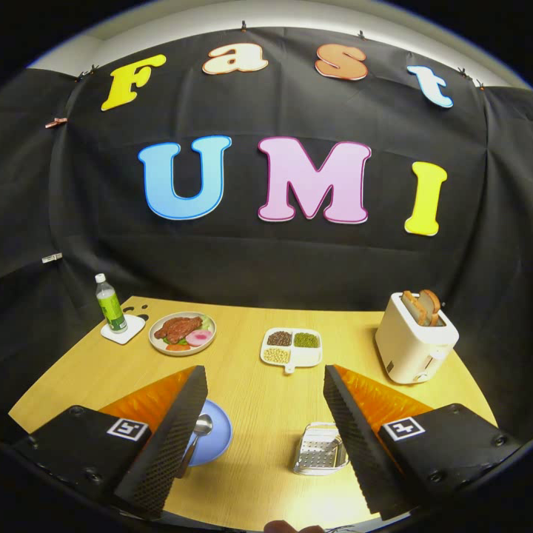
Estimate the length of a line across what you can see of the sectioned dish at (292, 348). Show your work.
True size: about 16.1 cm
Opposite edges: (260, 350), (322, 350)
Size in the image = 322 - 260 = 62 px
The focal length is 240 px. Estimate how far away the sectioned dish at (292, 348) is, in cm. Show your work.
Depth = focal length * true size / size in the image = 240 * 16.1 / 62 = 62.3 cm
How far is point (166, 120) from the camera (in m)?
0.602
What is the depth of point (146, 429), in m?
0.065
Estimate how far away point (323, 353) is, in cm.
59.4
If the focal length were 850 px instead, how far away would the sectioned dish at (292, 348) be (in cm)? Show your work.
Depth = focal length * true size / size in the image = 850 * 16.1 / 62 = 220.7 cm
